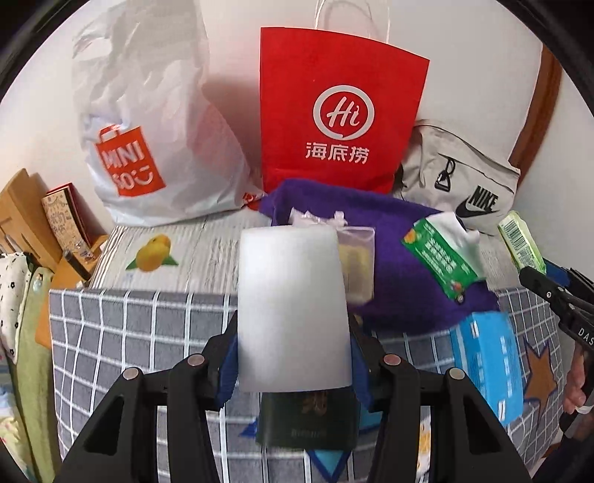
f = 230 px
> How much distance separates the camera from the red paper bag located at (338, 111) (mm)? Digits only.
257
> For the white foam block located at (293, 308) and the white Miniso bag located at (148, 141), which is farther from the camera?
white Miniso bag
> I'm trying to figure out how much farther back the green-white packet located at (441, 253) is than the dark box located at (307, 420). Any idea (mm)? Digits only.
150
